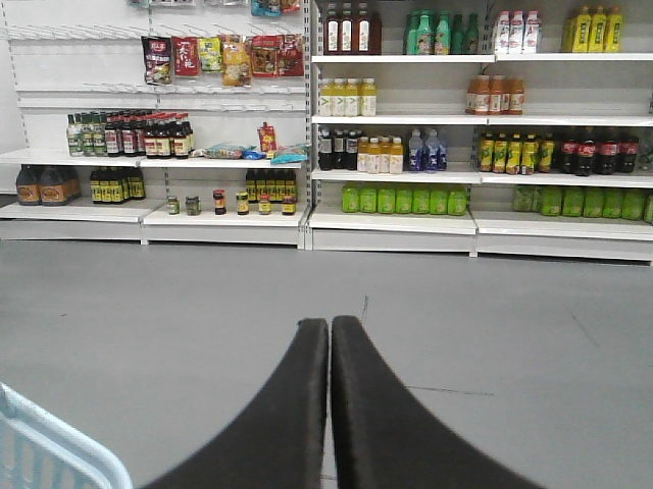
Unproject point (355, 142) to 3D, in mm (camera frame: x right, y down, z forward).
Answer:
(160, -441, 2571)

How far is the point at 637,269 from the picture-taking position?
2.366 metres

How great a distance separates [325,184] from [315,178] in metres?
0.229

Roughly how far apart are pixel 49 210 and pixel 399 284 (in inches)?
83.11

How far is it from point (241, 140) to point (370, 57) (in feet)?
2.954

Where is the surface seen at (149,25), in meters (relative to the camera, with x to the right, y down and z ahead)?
(-0.988, -1.150, 2.884)

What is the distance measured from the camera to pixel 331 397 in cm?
10.8

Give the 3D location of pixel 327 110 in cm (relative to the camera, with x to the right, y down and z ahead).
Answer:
(1.4, -57.9, 247.4)

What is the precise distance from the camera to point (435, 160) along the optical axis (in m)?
2.536

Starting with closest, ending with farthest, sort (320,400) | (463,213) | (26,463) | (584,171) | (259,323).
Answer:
(320,400) < (26,463) < (259,323) < (584,171) < (463,213)

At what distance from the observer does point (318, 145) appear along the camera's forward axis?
260.2 centimetres

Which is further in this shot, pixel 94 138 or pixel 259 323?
pixel 94 138

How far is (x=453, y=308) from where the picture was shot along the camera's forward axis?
6.619 ft

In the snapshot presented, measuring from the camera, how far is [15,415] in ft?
1.044

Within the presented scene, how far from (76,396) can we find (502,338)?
144.3cm

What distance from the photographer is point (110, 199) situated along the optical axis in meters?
3.057

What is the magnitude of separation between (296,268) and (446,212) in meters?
0.868

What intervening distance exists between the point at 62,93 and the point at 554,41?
8.998ft

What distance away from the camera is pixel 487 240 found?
2465mm

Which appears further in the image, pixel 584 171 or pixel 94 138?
pixel 94 138

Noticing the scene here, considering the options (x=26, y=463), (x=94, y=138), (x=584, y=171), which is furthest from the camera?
(x=94, y=138)

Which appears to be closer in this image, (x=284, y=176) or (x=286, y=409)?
(x=286, y=409)

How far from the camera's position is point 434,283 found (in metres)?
2.226
